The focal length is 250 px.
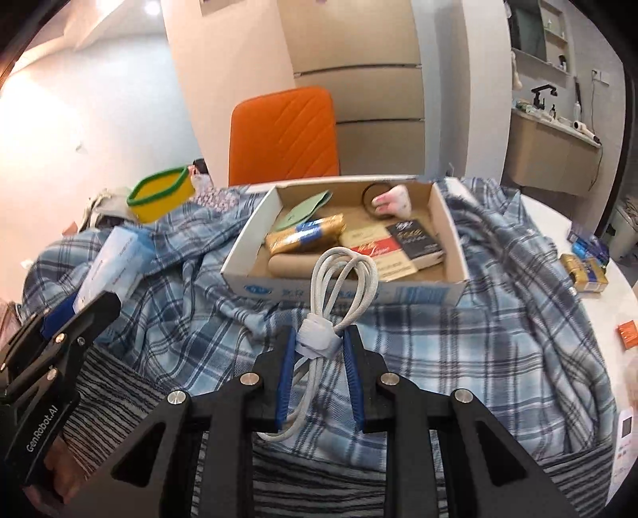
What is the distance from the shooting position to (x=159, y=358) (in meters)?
0.21

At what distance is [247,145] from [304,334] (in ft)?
2.30

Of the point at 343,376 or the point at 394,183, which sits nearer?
the point at 343,376

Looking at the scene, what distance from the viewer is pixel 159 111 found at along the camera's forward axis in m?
2.10

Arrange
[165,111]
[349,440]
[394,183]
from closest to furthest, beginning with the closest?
1. [349,440]
2. [394,183]
3. [165,111]

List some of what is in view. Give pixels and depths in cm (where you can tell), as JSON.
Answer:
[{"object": "striped cloth", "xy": [319, 478], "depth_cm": 11.7}, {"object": "coiled white cable", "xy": [343, 279]}, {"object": "plaid cloth", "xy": [479, 339], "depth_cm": 17.5}, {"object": "open cardboard box", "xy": [247, 255], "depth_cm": 28.7}]

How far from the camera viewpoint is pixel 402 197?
302 mm

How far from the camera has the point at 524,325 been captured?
0.17 m

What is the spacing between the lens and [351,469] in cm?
12.3

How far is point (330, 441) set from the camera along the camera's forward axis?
0.472 feet

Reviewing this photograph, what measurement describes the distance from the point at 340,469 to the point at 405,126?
3.566ft

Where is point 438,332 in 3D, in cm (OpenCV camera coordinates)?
(10.7, 5.7, 19.6)

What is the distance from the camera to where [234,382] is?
0.07 meters

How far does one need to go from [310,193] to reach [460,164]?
1.11 m

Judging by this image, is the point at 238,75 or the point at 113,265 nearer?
the point at 113,265

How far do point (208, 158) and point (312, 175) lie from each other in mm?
1394

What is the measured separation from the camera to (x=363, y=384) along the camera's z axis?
0.08 metres

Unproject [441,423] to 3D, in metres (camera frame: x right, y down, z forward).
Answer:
(0.041, 0.051, 0.062)
